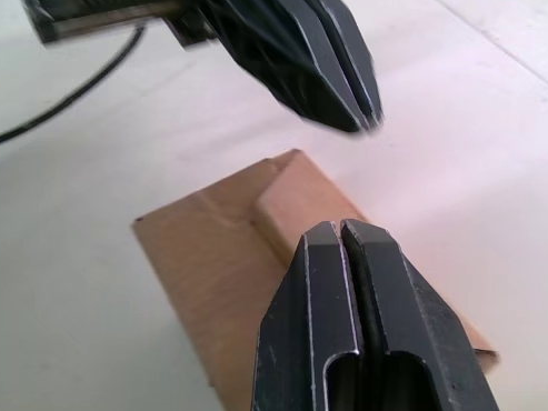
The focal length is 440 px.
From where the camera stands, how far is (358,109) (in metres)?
0.109

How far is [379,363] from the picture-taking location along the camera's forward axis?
6.0 cm

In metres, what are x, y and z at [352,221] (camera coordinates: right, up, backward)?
(0.018, -0.004, -0.100)

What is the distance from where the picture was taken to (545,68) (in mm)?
281

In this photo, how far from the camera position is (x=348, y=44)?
0.113 meters

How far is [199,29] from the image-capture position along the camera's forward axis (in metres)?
0.155

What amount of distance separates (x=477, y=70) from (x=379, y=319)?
278 mm

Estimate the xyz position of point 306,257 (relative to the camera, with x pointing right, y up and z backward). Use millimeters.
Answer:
(6, -9, -75)

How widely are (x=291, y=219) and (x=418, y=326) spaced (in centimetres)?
6.6

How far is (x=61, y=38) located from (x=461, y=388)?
0.142 metres

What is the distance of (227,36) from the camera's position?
0.129m

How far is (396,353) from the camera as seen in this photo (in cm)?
5.8

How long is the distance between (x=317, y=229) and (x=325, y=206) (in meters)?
0.042

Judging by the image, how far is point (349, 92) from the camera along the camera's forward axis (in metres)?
0.109

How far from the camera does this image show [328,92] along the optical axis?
10.9cm

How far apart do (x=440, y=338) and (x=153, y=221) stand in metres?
0.102

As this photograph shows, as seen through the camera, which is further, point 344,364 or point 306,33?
point 306,33

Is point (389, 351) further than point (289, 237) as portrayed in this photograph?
No

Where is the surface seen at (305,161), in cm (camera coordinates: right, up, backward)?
(1.0, 1.4, -14.4)

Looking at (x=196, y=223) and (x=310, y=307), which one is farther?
(x=196, y=223)

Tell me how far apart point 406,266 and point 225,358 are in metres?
0.058
